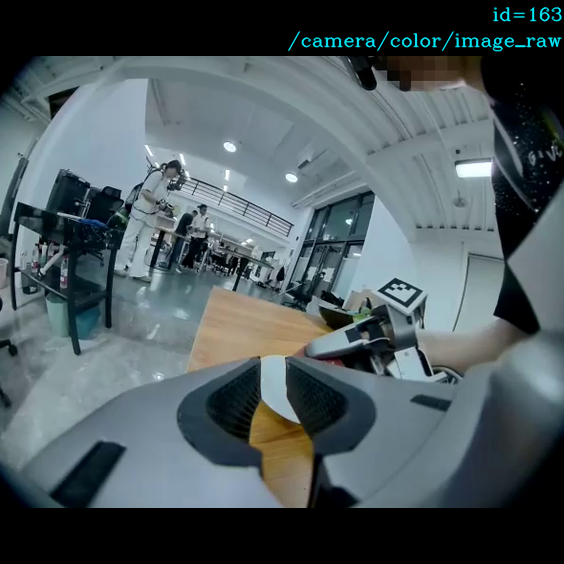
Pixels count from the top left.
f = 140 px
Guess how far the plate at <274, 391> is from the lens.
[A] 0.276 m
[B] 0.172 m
B
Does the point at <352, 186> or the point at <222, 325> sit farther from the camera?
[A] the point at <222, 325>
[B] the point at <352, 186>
B
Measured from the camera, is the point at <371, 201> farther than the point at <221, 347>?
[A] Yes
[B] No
A
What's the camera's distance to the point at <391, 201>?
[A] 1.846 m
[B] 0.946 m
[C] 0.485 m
A
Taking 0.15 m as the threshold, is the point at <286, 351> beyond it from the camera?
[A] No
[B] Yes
B
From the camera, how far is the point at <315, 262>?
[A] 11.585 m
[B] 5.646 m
B
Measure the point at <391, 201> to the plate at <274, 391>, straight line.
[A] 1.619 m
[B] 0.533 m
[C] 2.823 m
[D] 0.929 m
C
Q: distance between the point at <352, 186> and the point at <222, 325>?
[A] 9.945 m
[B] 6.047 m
B
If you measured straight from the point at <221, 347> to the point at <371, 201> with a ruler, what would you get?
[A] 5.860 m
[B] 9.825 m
A
